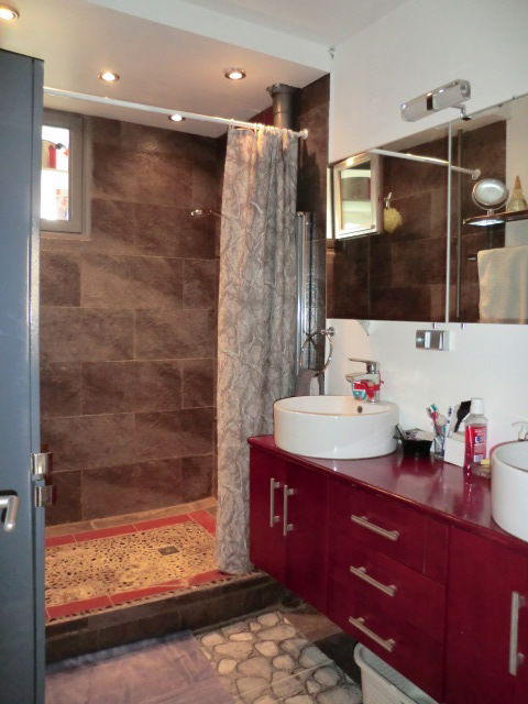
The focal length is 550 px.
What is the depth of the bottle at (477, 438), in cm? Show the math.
Edge pixels: (475, 398), (475, 466)
True size ≈ 20.1 cm
Apparent size = 466 - 398 = 68 px
Distance = focal length * true size / apparent size = 550 * 20.1 / 68 = 162.6 cm
